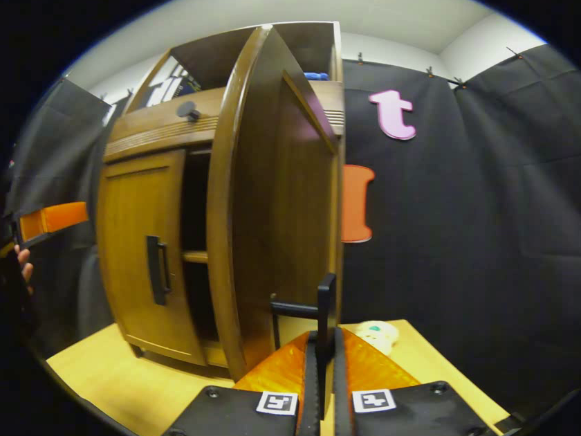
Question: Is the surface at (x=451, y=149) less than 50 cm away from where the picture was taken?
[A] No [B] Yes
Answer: A

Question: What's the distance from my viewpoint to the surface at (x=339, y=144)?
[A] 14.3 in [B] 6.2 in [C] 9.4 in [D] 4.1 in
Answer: A

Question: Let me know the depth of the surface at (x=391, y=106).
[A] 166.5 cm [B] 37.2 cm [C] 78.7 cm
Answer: C

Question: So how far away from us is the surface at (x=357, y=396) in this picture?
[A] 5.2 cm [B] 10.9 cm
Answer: A

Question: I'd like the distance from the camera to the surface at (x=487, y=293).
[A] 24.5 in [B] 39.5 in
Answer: A

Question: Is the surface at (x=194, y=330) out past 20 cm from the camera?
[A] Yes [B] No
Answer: A

